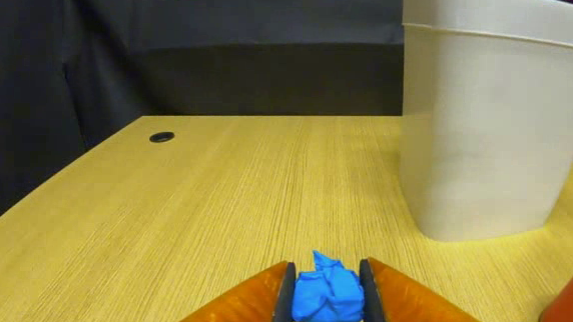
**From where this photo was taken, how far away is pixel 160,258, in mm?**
290

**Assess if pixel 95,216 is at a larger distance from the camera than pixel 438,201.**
Yep.

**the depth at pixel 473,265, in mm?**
249

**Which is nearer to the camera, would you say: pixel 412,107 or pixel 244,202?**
pixel 412,107

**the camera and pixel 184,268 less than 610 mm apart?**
Yep.

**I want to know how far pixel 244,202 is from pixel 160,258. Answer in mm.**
131

